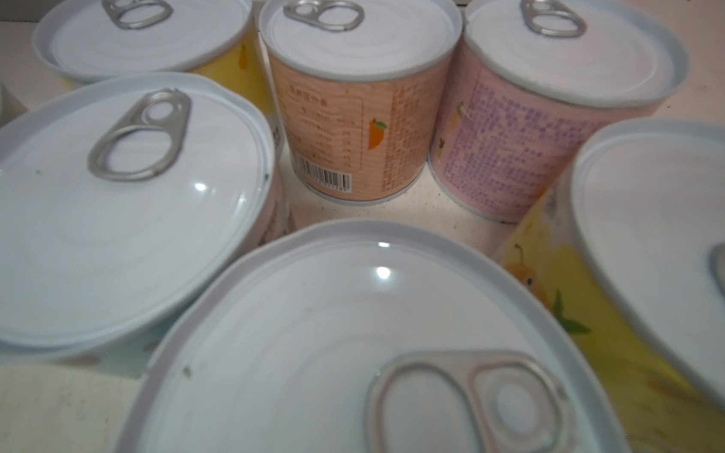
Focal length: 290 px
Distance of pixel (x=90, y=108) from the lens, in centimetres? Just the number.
8.2
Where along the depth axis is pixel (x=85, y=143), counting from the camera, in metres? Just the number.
0.075
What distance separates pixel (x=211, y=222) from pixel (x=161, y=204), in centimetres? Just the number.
1.4
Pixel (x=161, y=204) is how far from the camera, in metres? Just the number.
0.066
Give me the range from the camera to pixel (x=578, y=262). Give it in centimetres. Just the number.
6.5
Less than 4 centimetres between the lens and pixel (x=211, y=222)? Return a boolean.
false
